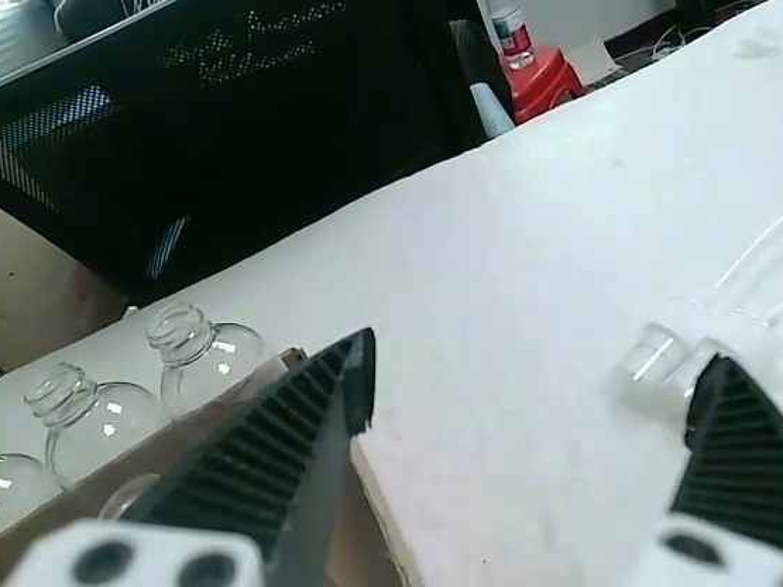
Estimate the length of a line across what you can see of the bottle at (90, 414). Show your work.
Actual size ~ 3.8 cm
Edge pixels: (58, 364), (116, 454)
Size in pixels = sqrt((116 - 58)**2 + (454 - 364)**2) = 107 px
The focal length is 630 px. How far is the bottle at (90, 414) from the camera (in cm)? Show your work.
Distance = focal length * actual size / size in pixels = 630 * 3.8 / 107 = 22.4 cm
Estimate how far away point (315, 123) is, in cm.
64.6
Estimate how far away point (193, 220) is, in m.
0.678
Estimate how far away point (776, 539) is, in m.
0.075
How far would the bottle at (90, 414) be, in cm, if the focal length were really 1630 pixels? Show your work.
Distance = focal length * actual size / size in pixels = 1630 * 3.8 / 107 = 57.9 cm
